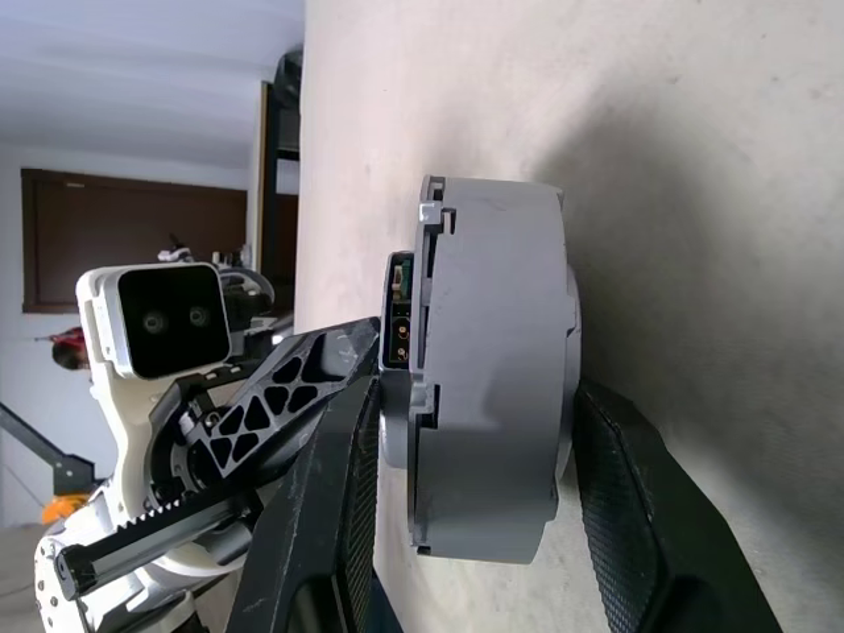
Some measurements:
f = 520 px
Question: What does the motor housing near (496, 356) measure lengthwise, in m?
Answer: 0.075 metres.

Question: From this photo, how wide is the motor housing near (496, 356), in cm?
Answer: I'd estimate 3.5 centimetres.

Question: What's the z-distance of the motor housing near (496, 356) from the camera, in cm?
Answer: Maybe 8.2 centimetres.

